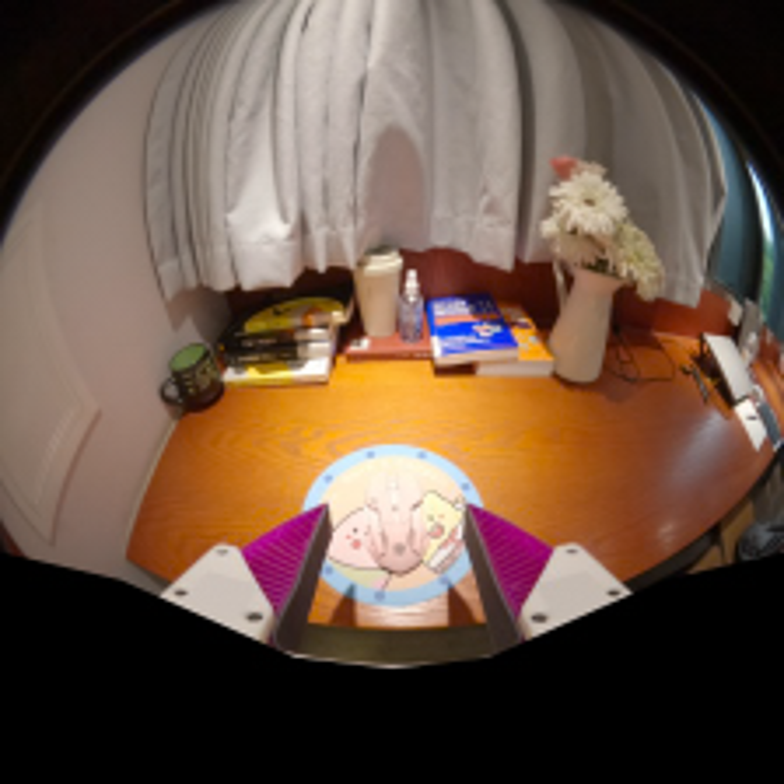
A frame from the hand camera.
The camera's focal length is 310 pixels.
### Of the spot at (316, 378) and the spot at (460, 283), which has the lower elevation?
The spot at (316, 378)

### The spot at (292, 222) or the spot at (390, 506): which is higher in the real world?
The spot at (292, 222)

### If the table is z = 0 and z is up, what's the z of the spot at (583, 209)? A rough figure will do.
313 mm

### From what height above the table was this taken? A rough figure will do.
342 mm

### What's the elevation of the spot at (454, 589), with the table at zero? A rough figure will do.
0 mm

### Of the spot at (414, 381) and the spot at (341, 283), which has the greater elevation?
The spot at (341, 283)

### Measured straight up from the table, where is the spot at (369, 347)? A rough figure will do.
23 mm

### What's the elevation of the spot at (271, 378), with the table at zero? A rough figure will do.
19 mm

